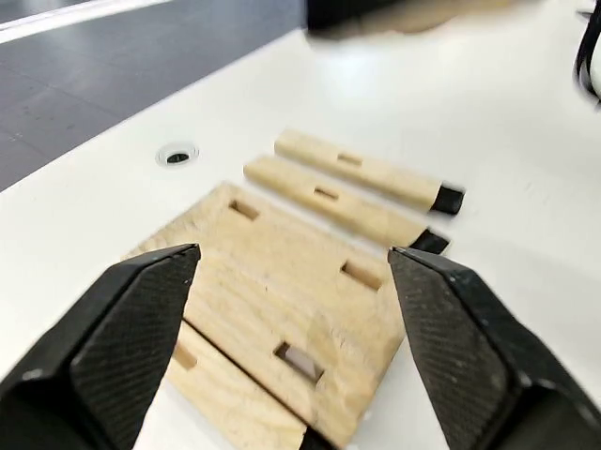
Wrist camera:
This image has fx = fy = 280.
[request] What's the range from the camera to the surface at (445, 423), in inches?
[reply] It's roughly 2.6in from the lens.
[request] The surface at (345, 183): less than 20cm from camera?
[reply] no
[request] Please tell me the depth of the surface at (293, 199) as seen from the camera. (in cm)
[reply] 32.1cm, roughly.
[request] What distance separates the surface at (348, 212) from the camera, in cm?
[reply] It's roughly 28.1cm from the lens.
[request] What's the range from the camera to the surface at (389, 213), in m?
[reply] Roughly 0.278m from the viewpoint.
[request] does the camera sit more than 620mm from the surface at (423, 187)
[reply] no
